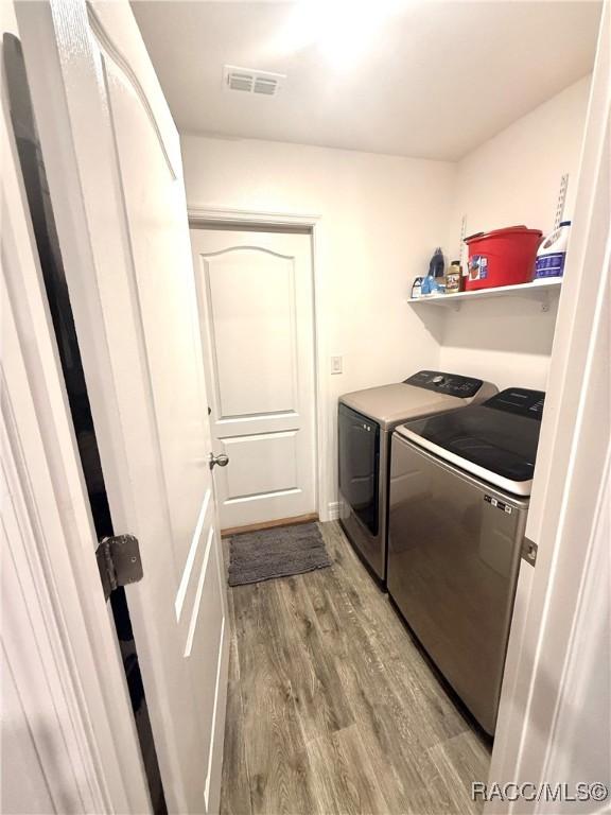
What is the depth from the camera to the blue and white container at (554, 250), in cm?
131.1
